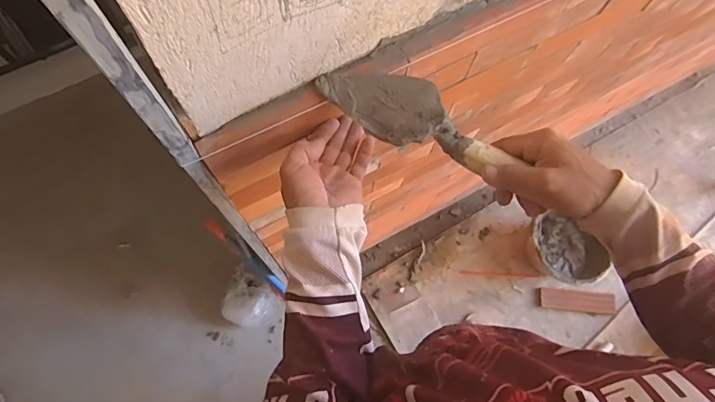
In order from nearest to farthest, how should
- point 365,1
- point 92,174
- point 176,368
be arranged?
point 365,1, point 176,368, point 92,174

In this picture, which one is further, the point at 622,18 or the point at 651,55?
the point at 651,55

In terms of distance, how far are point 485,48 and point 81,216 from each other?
147.8cm

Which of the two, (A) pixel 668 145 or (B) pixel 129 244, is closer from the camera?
(B) pixel 129 244

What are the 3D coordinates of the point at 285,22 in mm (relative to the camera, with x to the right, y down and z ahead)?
(-59, -146, 373)

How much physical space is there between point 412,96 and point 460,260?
1.114 m

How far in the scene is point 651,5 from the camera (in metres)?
0.752

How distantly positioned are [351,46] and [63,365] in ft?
4.661

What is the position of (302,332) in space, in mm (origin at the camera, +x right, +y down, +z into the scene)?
(-50, 119, 410)

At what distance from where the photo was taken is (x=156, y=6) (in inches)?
11.69

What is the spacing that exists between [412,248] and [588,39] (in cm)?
88.0

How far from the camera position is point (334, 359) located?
403 mm

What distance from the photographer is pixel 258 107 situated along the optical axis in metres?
0.460

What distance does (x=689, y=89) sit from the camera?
5.515 feet

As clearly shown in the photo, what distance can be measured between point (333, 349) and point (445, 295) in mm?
1088

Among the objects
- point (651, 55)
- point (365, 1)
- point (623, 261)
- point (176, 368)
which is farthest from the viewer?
point (176, 368)

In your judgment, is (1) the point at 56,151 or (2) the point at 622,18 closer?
(2) the point at 622,18

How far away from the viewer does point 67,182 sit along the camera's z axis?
1.576 metres

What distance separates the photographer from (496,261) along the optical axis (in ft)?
4.921

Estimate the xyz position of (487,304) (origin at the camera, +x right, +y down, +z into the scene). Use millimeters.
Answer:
(399, 316, 1406)

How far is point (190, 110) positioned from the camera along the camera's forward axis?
1.347ft

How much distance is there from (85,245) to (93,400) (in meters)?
0.481

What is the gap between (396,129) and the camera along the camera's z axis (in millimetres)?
438
